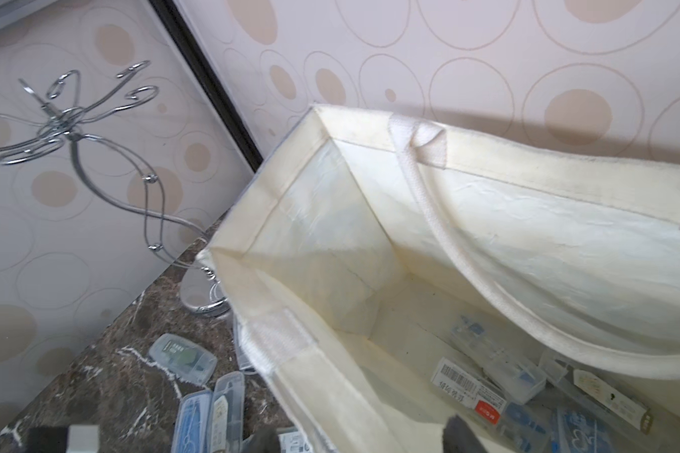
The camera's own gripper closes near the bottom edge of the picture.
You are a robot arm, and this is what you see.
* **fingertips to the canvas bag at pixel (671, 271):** 198 mm.
